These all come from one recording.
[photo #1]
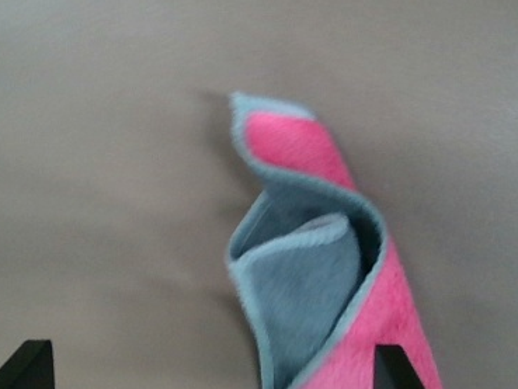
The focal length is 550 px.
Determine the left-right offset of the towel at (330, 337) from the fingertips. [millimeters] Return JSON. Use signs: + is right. {"right_mm": 41}
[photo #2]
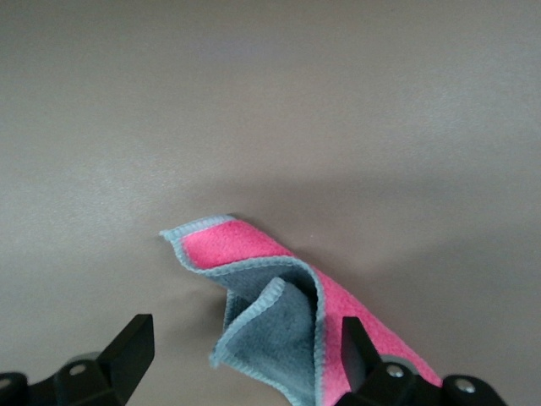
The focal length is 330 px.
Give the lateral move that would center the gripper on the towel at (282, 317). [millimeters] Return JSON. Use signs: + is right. {"right_mm": 16}
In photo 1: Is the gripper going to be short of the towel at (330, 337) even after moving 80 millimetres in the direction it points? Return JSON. {"value": false}
